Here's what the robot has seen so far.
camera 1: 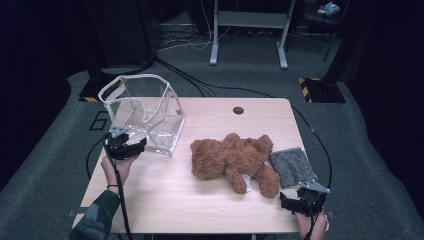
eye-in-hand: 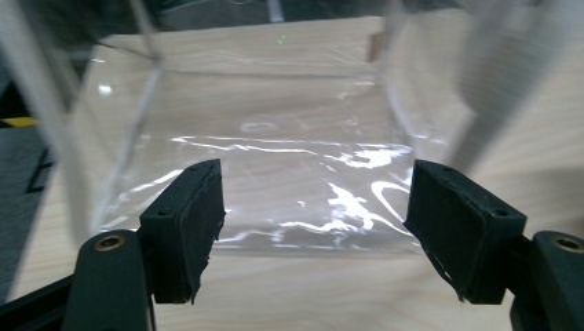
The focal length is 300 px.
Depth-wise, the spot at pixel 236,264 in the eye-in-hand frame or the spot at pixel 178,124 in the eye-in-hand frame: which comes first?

spot at pixel 236,264 in the eye-in-hand frame

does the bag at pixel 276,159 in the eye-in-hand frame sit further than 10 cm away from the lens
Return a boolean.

true

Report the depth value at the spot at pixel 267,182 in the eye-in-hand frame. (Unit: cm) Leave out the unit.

23.0

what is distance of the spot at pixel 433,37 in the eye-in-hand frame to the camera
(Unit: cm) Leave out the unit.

37.4

